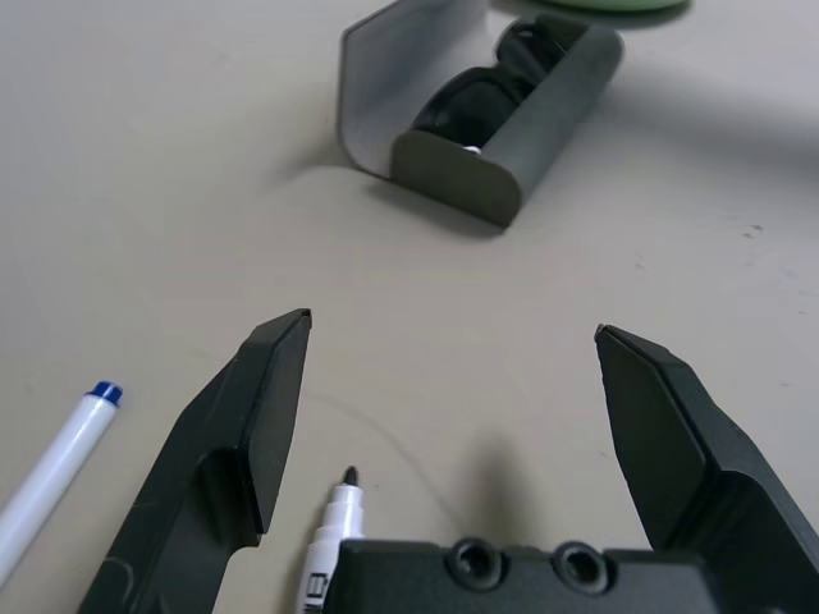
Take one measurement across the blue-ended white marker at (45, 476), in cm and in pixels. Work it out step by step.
True size ≈ 1.1 cm
Edges: (32, 468), (65, 490)
Apparent size = √((65 − 32)² + (490 − 468)²) = 40 px
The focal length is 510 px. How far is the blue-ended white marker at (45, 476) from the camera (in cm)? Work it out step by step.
Depth = focal length × true size ÷ apparent size = 510 × 1.1 ÷ 40 = 14.0 cm
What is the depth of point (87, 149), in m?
0.23
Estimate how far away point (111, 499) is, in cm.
13.6
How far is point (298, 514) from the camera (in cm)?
13.4
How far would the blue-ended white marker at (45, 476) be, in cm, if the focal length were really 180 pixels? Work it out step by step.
Depth = focal length × true size ÷ apparent size = 180 × 1.1 ÷ 40 = 5.0 cm
